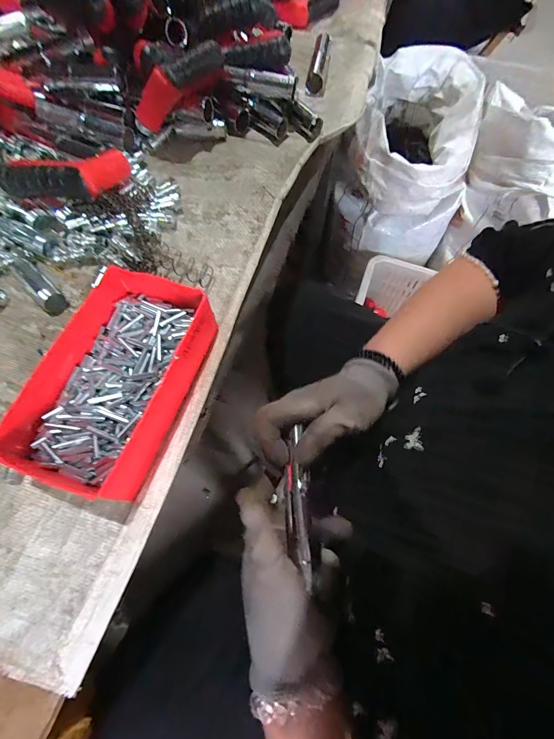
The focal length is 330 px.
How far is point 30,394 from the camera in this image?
28.2 cm

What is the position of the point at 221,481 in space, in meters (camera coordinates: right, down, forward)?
(-0.145, 0.292, 0.855)

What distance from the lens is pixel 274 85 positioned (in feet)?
1.481

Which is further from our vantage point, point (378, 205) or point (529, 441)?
point (378, 205)

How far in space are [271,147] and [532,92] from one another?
127.3 centimetres

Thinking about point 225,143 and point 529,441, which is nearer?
point 529,441

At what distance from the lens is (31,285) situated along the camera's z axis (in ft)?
1.153

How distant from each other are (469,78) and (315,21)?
41.6 centimetres

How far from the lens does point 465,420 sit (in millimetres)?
217

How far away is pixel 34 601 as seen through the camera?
256 mm

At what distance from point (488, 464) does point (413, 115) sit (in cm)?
107.6

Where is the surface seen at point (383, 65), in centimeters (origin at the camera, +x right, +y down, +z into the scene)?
(23.5, -66.9, 72.3)

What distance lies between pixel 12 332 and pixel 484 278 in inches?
19.54

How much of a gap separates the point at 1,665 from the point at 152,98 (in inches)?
22.78

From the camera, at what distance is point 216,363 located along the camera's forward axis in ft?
1.084

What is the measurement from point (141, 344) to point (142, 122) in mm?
327

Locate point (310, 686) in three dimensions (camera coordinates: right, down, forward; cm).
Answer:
(2.3, 21.8, 22.5)

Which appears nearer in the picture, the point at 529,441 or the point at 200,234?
the point at 529,441

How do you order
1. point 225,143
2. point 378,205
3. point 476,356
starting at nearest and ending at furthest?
1. point 476,356
2. point 225,143
3. point 378,205

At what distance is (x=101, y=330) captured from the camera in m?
0.323

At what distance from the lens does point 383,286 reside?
2.758 feet

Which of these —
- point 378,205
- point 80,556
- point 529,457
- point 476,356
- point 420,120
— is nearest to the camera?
point 529,457

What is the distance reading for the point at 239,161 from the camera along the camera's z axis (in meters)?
0.440
